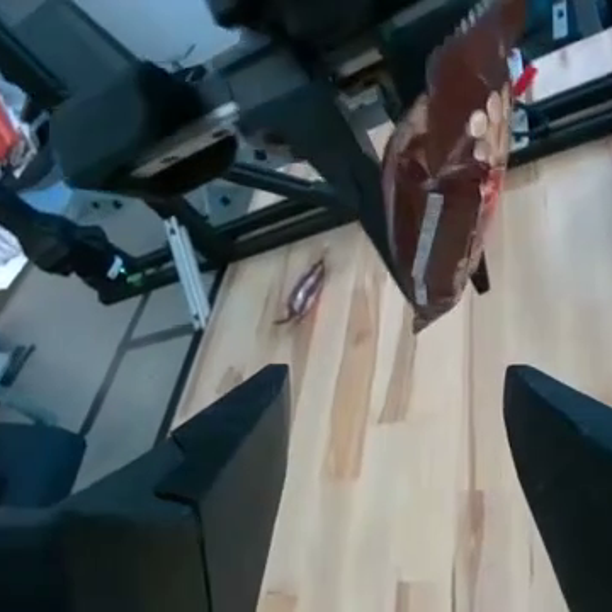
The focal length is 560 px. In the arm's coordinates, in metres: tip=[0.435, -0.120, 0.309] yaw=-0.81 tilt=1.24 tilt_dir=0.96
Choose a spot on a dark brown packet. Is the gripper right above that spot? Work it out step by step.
Dark brown packet: pixel (442, 169)
Going straight down, the gripper lands: below the image
Error right in the image ≈ 0.019 m
Error up in the image ≈ 0.051 m
Image right, in the arm's axes = (cos(yaw), sin(yaw)) = (cos(-0.81), sin(-0.81)) = (0.689, -0.724)
Image up, in the arm's axes = (-sin(yaw), cos(yaw)) = (0.724, 0.689)
Move = error right × image right + error up × image up = 0.019 × (0.689, -0.724) + 0.051 × (0.724, 0.689) = (0.050, 0.021) m
Target = tip + move = (0.435, -0.120) + (0.050, 0.021) = (0.485, -0.099) m
Length of the move = √(0.050² + 0.021²) = 0.054 m
Lined up (within 0.02 m)? 0.054 ≥ 0.02, so no
